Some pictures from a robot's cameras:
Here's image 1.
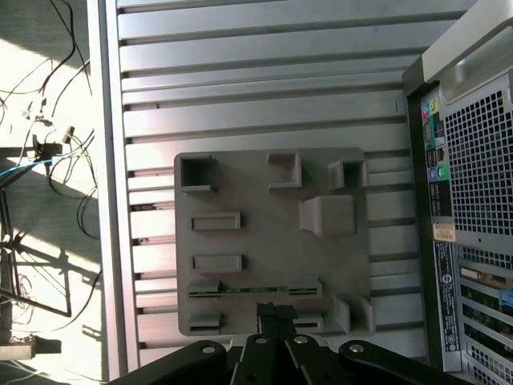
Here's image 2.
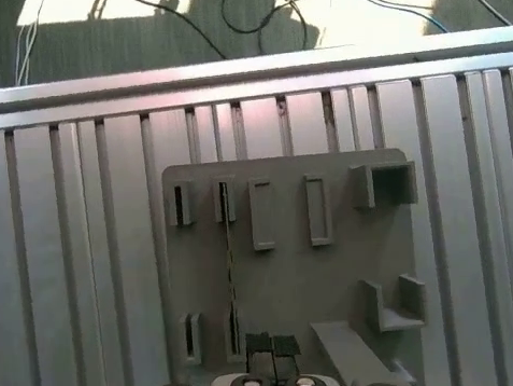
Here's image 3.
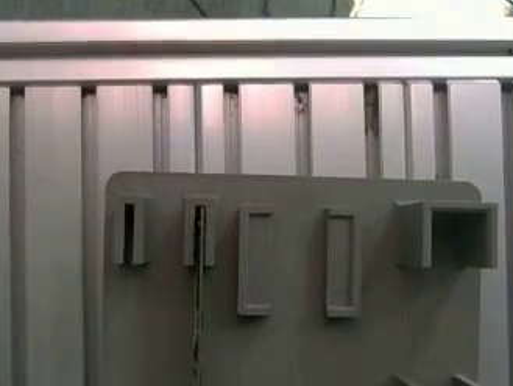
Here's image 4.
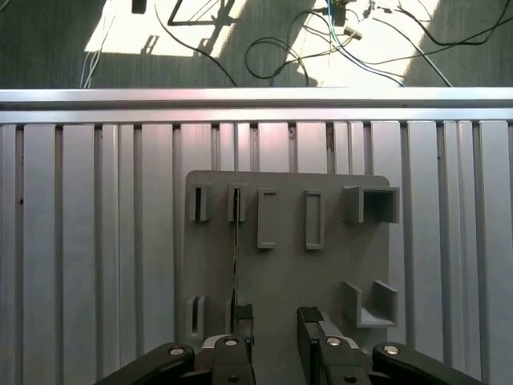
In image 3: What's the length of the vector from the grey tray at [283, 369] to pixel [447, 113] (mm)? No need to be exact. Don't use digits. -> One hundred seventy-two millimetres.
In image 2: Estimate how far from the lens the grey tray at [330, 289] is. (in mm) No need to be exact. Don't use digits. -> Three hundred sixty millimetres.
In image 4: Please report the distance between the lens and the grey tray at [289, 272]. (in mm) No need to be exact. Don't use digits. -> Three hundred seventeen millimetres.
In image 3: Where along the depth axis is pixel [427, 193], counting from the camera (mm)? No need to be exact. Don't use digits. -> Three hundred forty-four millimetres.
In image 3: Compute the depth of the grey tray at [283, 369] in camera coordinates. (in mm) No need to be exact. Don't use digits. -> Three hundred thirty-two millimetres.
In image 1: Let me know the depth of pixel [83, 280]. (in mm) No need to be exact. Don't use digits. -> One thousand one hundred ninety-two millimetres.
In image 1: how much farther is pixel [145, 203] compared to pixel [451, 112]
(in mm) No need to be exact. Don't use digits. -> Seventy-two millimetres.
